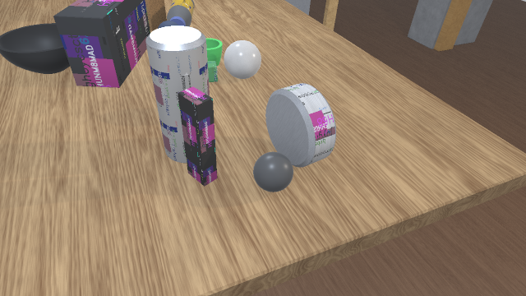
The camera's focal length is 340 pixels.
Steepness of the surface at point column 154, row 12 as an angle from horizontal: 89°
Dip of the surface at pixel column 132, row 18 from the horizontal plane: 90°
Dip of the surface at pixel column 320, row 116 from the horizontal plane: 45°
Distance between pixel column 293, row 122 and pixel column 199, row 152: 3.8 inches
